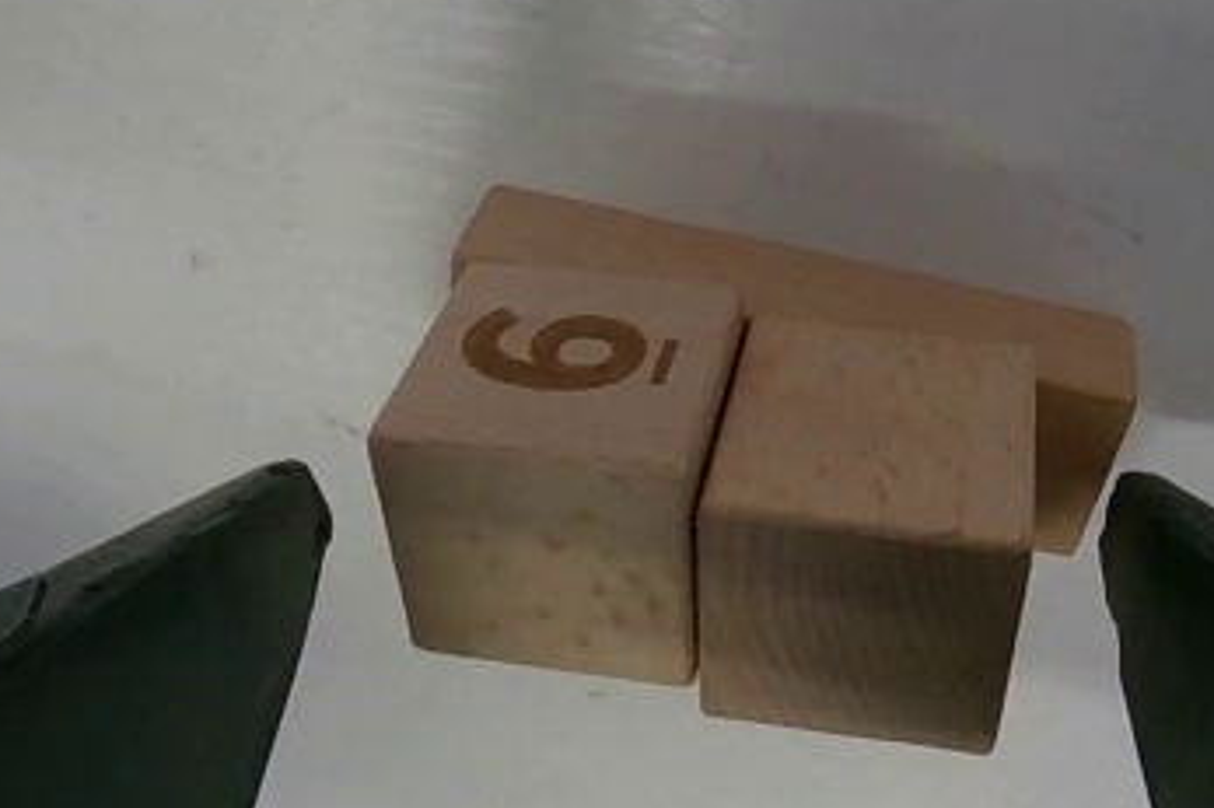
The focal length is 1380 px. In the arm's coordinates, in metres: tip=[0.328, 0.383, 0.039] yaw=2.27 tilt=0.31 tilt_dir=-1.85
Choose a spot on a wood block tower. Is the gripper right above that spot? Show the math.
Wood block tower: at (708, 501)
Going straight down, the gripper lands at: (706, 502)
Offset right in the picture ~ 0.005 m
Offset up in the picture ~ 0.019 m
Picture right, in the arm's axes = (cos(yaw), sin(yaw)) = (cos(2.27), sin(2.27)) = (-0.644, 0.765)
Picture up, in the arm's axes = (-sin(yaw), cos(yaw)) = (-0.765, -0.644)
Move = offset right * picture right + offset up * picture up = 0.005 * (-0.644, 0.765) + 0.019 * (-0.765, -0.644) = (-0.018, -0.008) m
New position = tip + move = (0.328, 0.383) + (-0.018, -0.008) = (0.310, 0.375) m
Distance to move = sqrt((-0.018)**2 + (-0.008)**2) = 0.01970 m
Lined up (within 0.02 m)? 0.01970 < 0.02, so yes
